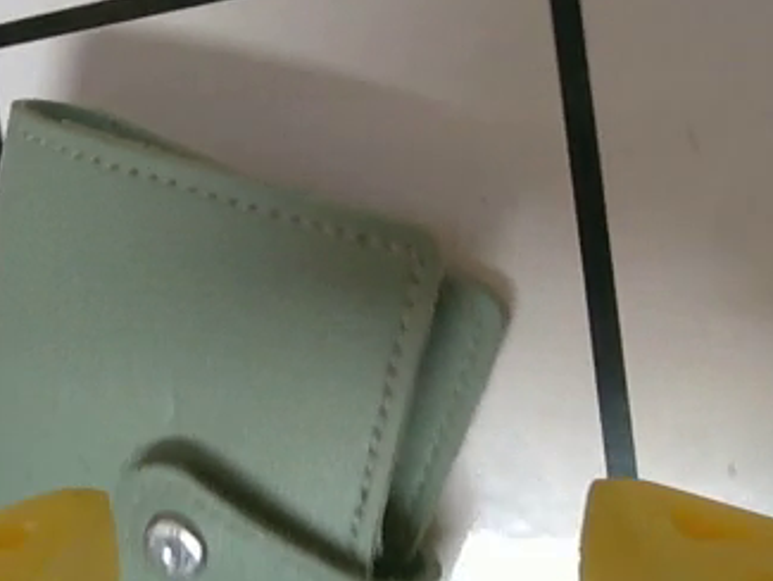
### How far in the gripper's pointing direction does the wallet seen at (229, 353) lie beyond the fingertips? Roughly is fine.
0.04 m

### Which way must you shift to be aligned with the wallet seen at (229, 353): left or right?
left

